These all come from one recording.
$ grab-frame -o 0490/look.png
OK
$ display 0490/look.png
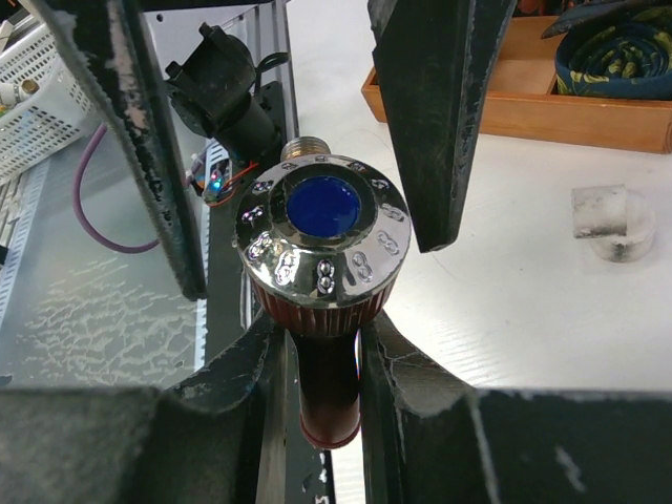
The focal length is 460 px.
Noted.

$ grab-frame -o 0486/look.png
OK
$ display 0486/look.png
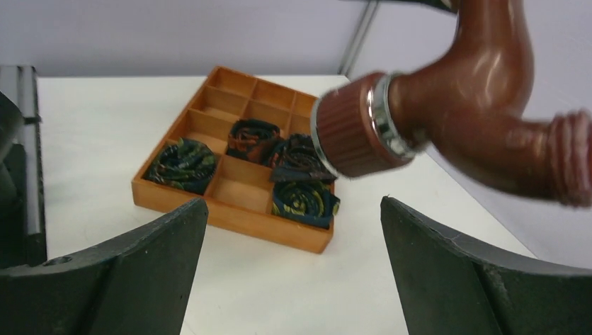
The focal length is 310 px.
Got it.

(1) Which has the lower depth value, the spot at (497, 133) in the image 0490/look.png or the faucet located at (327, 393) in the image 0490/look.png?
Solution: The faucet located at (327, 393) in the image 0490/look.png.
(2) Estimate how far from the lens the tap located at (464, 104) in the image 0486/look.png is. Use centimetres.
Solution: 8.2 cm.
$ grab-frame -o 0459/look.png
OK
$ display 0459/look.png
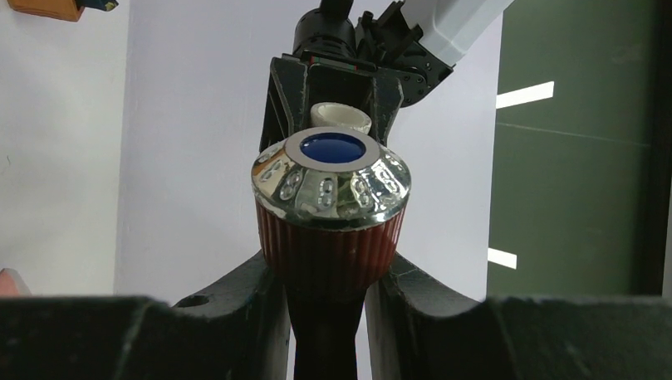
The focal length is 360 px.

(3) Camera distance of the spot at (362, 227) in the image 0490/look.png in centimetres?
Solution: 9.4 cm.
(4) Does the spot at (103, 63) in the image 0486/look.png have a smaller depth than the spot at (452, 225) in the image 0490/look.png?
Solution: Nope.
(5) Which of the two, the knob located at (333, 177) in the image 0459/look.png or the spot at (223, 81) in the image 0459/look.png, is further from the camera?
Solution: The spot at (223, 81) in the image 0459/look.png.
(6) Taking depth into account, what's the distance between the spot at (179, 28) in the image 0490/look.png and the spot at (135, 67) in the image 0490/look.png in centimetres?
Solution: 38.0 cm.
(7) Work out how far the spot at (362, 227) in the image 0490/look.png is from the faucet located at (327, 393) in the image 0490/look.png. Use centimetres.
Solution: 5.3 cm.
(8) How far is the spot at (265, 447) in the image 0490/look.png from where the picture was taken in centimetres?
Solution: 6.7 cm.
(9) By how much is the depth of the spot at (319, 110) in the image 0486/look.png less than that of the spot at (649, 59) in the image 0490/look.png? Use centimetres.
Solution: 22.2 cm.
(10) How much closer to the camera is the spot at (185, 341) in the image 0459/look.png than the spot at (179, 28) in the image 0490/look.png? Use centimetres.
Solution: 35.6 cm.
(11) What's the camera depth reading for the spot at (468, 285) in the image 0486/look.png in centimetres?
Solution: 7.4 cm.
